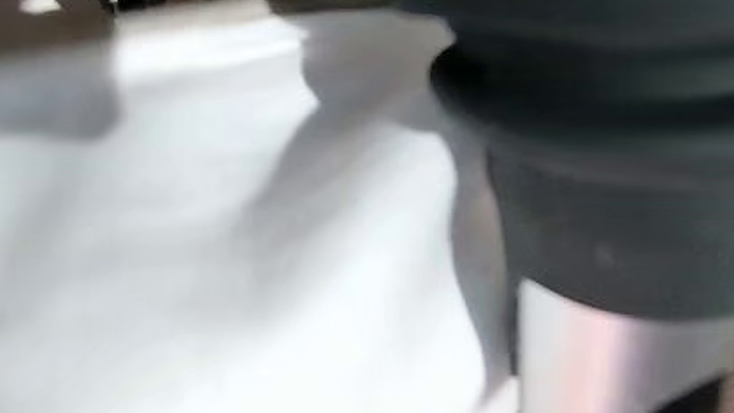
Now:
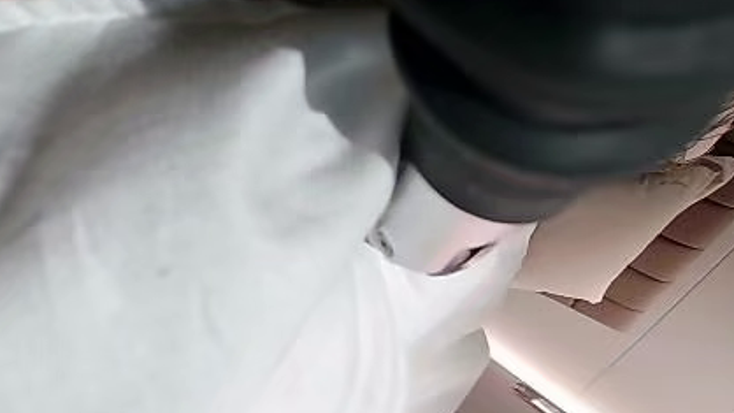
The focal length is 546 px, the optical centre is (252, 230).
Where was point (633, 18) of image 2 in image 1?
on the gripper
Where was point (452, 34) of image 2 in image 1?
on the gripper
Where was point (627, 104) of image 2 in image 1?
on the gripper
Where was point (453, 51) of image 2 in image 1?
on the gripper
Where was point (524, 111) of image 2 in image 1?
on the gripper
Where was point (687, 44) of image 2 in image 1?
on the gripper
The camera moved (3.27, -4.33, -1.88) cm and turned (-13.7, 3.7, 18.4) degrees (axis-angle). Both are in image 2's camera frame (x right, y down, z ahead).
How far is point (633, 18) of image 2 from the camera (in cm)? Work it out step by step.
In image 1: it moves with the camera, so can't triangulate
Depth by eye ≈ 6.3 cm
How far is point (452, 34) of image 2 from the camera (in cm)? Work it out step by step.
In image 1: it moves with the camera, so can't triangulate
Depth by eye ≈ 7.8 cm
